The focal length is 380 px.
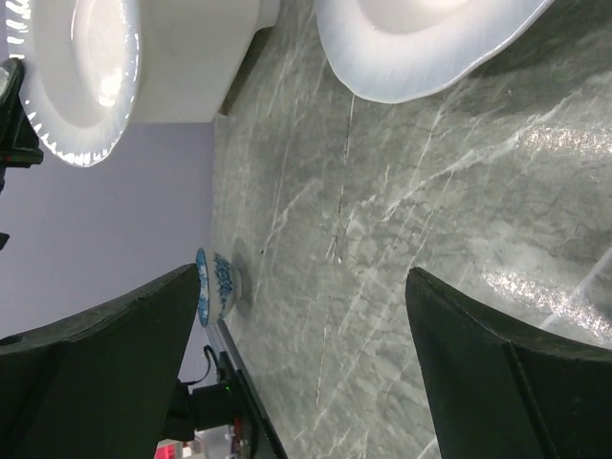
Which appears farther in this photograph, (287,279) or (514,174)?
(287,279)

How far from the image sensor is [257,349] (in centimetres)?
51.0

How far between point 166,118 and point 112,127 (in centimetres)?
35.3

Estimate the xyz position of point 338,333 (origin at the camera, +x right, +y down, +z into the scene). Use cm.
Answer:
(2.0, 8.7, 30.9)

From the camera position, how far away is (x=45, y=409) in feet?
0.215

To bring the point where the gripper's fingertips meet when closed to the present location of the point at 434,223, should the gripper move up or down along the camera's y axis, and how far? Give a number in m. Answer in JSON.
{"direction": "up", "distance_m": 0.021}

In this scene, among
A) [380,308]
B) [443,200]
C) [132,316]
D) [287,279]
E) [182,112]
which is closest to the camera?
[132,316]

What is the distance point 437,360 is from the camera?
109mm

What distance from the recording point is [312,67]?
0.340 meters

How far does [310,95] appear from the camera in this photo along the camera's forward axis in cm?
34.5

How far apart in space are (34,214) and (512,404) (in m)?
0.806

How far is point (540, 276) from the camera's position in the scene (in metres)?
0.154

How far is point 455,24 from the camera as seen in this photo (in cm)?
14.5

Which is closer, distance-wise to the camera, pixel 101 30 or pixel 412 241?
pixel 412 241

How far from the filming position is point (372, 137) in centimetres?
25.9

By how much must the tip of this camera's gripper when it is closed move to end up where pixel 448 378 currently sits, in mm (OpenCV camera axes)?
(42, 22, -49)

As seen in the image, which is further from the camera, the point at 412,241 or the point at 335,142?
the point at 335,142

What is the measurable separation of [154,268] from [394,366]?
25.84 inches

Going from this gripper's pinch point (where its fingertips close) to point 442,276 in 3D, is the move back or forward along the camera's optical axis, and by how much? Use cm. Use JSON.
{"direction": "forward", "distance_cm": 5.4}

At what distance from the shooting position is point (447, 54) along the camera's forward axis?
14.6 centimetres

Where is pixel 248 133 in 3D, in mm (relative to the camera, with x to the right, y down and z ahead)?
(-91, -132, 526)

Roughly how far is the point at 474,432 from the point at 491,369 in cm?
1.9

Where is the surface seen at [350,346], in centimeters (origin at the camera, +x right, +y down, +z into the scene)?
(2.9, 9.2, 29.1)

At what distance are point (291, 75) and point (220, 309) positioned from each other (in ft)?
1.074

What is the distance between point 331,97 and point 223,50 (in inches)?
8.53

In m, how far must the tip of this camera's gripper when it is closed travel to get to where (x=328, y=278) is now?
0.174

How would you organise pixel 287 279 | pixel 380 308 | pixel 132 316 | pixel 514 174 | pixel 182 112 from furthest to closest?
pixel 182 112
pixel 287 279
pixel 380 308
pixel 514 174
pixel 132 316
